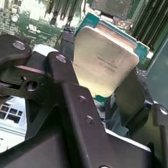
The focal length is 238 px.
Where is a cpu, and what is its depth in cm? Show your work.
Pixel: (104, 55)
Edges: (74, 39), (126, 76)
Span in the image = √((126 - 74)² + (76 - 39)²) = 64 px
Real span ≈ 4.1 cm
Distance = focal length × real span / span in the image = 238 × 4.1 / 64 = 15.2 cm
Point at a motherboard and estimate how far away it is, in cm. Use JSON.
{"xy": [25, 6], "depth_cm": 32.5}
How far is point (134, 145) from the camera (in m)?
0.091
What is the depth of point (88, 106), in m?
0.085
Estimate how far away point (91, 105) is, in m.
0.087
